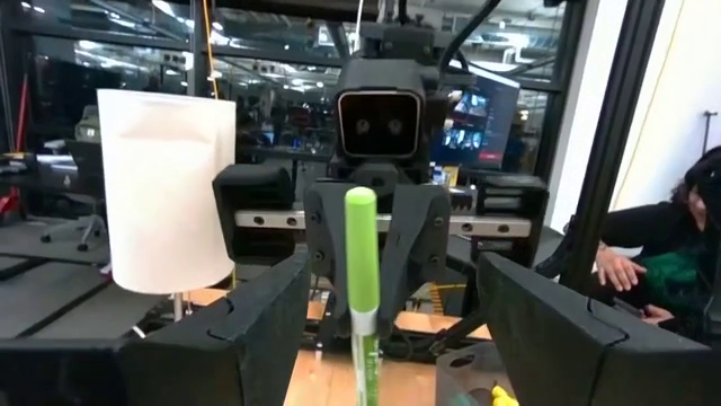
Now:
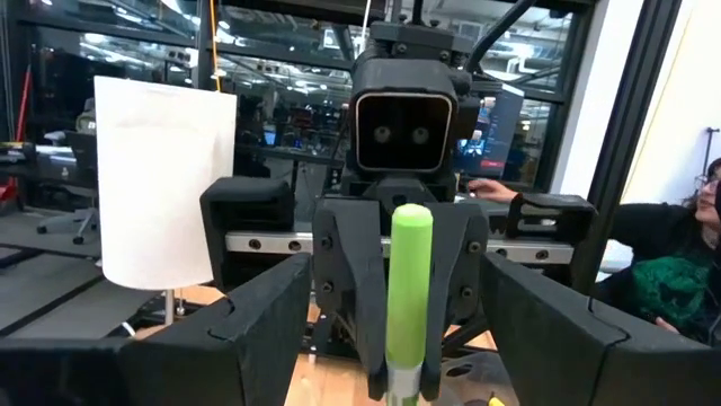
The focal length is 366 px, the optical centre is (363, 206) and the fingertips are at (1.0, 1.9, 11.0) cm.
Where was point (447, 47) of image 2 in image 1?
[429, 44]
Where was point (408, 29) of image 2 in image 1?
[392, 29]
